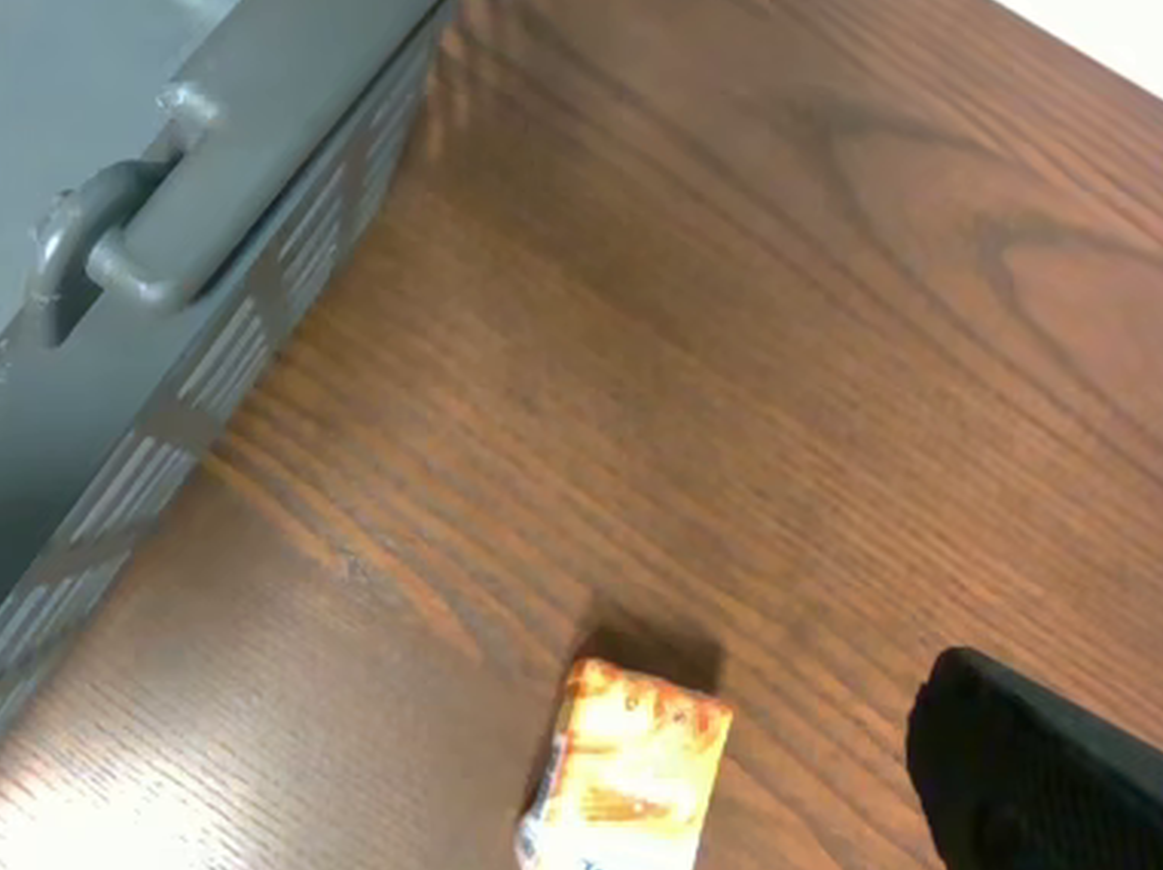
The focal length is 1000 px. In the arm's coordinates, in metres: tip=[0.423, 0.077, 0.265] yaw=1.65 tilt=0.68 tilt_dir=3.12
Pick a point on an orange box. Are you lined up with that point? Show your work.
Orange box: at (605, 837)
Going straight down, the gripper lands at: (366, 610)
Error right in the picture ~ 0.079 m
Error up in the picture ~ -0.069 m
Picture right, in the arm's axes = (cos(yaw), sin(yaw)) = (cos(1.65), sin(1.65)) = (-0.079, 0.997)
Picture up, in the arm's axes = (-sin(yaw), cos(yaw)) = (-0.997, -0.079)
Move = error right * picture right + error up * picture up = 0.079 * (-0.079, 0.997) + (-0.069) * (-0.997, -0.079) = (0.063, 0.084) m
Target = tip + move = (0.423, 0.077) + (0.063, 0.084) = (0.486, 0.161) m
Distance to move = sqrt(0.063**2 + 0.084**2) = 0.105 m
Lined up (within 0.02 m)? 0.105 >= 0.02, so no
